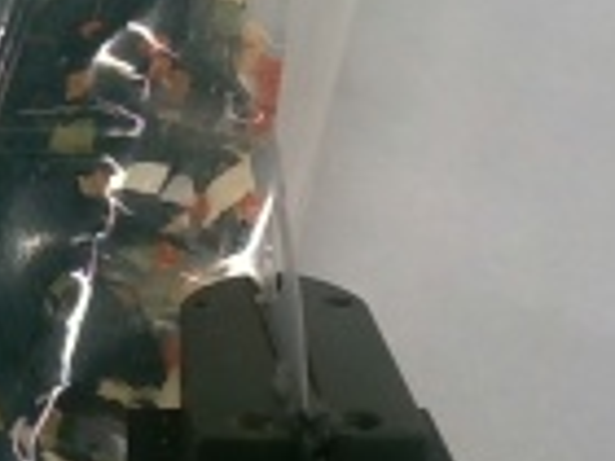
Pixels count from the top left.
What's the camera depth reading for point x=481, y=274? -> 130mm
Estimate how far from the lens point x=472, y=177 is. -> 137mm
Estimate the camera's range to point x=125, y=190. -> 117mm
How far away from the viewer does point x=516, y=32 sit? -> 146mm
